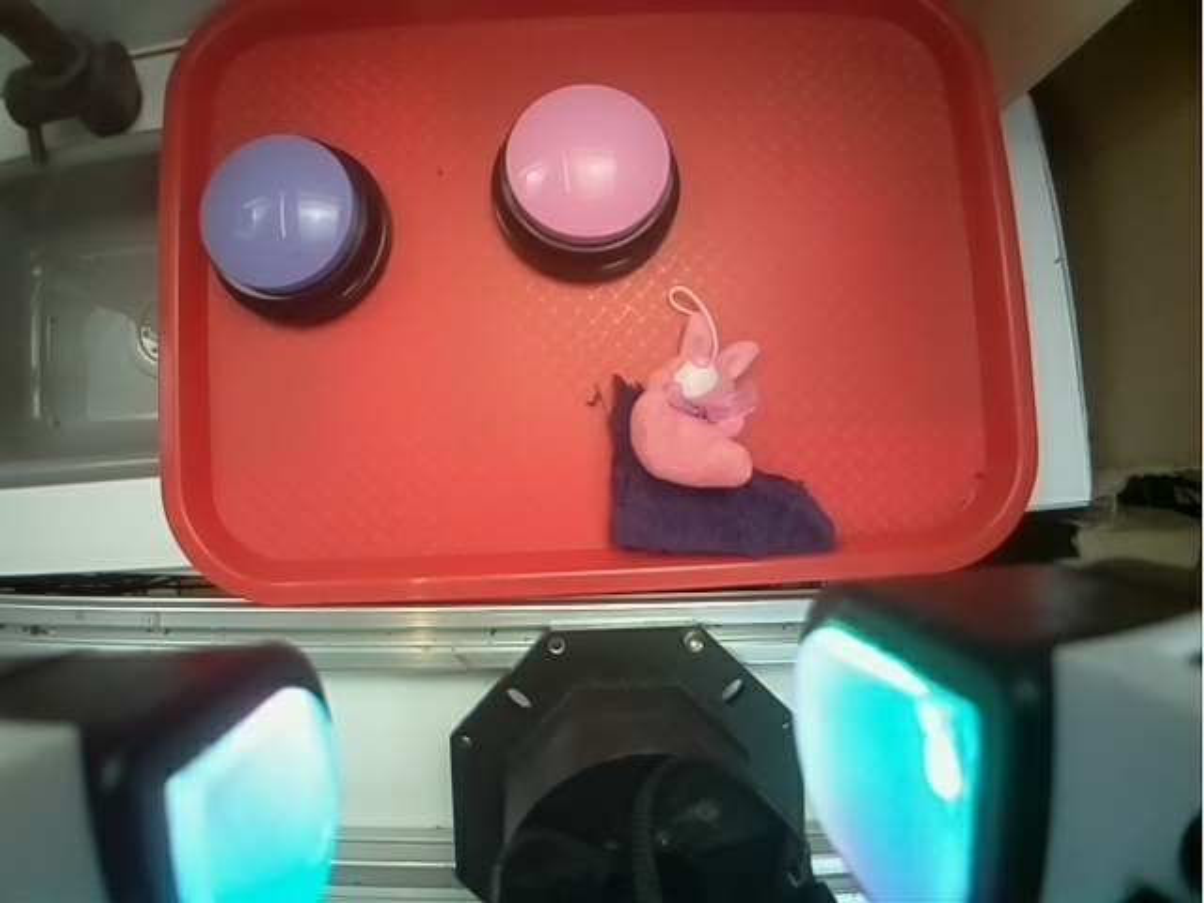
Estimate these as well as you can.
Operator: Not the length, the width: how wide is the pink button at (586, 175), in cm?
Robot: 7.4cm
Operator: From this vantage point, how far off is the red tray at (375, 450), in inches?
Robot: 11.4in
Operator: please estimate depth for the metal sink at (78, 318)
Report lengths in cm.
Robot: 29.0cm
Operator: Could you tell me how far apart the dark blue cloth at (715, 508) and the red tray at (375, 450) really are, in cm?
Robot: 15.8cm
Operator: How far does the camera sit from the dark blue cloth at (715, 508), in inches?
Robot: 10.8in
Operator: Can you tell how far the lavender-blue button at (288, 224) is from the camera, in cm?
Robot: 26.1cm
